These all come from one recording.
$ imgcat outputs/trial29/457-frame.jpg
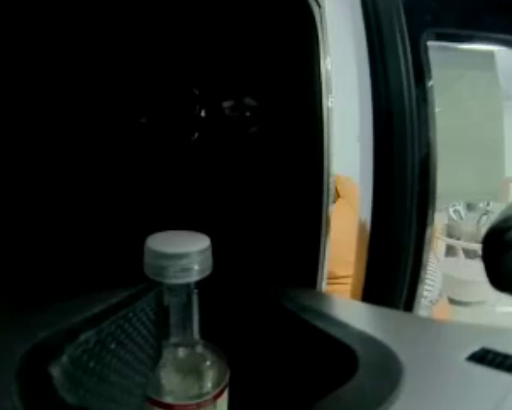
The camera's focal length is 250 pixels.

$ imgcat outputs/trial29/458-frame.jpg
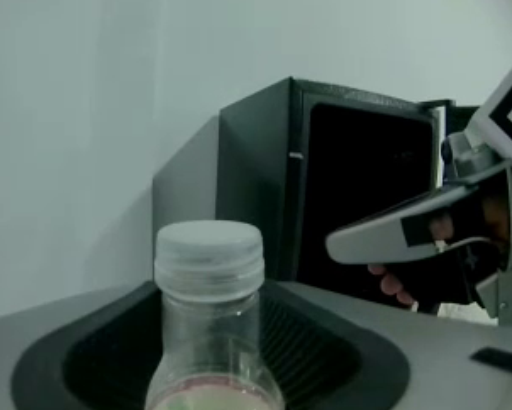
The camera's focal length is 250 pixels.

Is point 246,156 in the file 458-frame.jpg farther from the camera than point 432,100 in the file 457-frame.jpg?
Yep.
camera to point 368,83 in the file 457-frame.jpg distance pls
~132 millimeters.
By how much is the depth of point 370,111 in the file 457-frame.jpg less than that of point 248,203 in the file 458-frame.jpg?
348 millimeters.
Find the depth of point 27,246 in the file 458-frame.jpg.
~445 millimeters.
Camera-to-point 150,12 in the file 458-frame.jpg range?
~454 millimeters.
